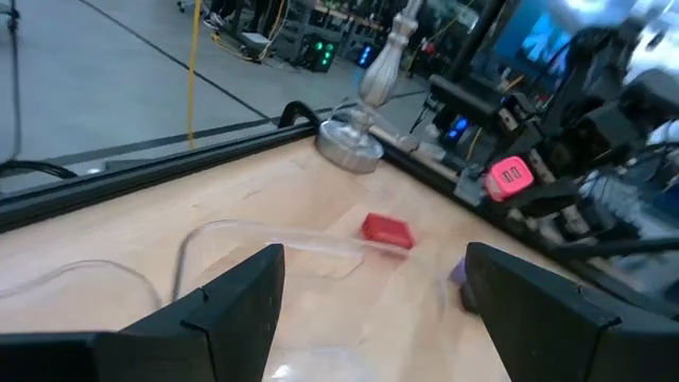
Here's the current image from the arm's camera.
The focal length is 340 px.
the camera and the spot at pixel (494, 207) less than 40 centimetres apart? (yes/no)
No
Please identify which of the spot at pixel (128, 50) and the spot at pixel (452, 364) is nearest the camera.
The spot at pixel (452, 364)
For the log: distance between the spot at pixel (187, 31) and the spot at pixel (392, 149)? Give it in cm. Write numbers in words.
Three hundred ninety-nine centimetres
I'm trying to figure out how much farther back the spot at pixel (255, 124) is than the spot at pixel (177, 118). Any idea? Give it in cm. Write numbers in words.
Forty centimetres
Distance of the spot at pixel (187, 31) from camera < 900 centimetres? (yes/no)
Yes
